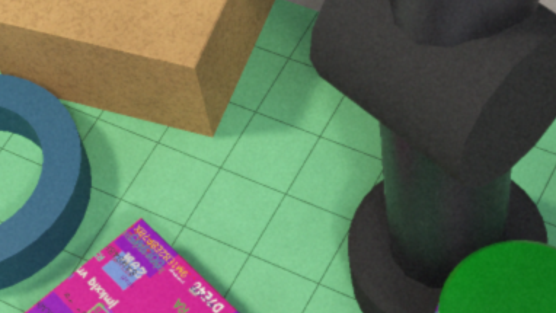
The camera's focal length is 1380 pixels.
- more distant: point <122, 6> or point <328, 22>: point <122, 6>
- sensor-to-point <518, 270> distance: 49.4 cm
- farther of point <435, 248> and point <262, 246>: point <262, 246>
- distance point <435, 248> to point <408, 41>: 12.4 cm
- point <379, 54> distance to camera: 47.0 cm
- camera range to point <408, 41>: 46.3 cm
